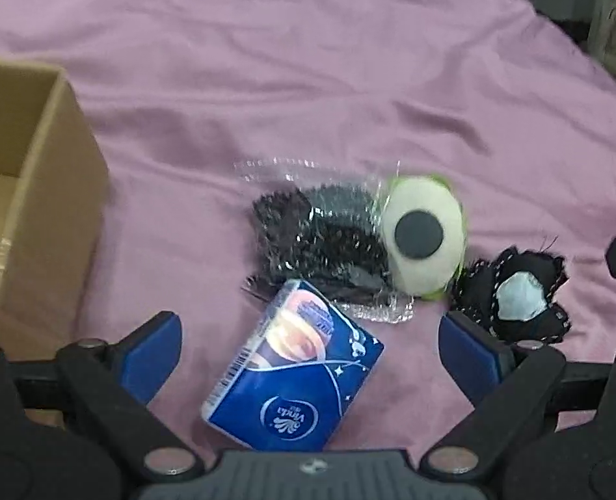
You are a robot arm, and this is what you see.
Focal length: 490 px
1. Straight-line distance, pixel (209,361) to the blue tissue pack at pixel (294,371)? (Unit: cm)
roughly 4.7 cm
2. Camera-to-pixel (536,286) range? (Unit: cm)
roughly 23.0 cm
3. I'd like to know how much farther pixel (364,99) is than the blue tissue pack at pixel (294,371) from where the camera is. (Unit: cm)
roughly 9.3 cm
